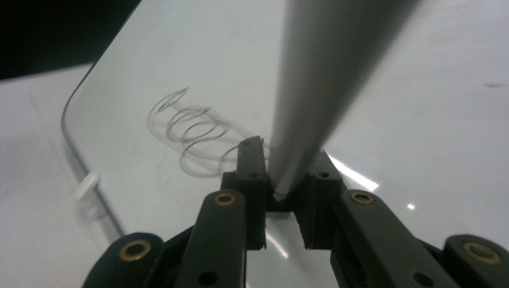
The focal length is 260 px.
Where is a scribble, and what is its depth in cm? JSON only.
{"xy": [204, 136], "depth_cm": 15.5}
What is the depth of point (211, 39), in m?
0.183
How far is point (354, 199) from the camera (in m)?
0.070
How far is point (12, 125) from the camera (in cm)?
29.1
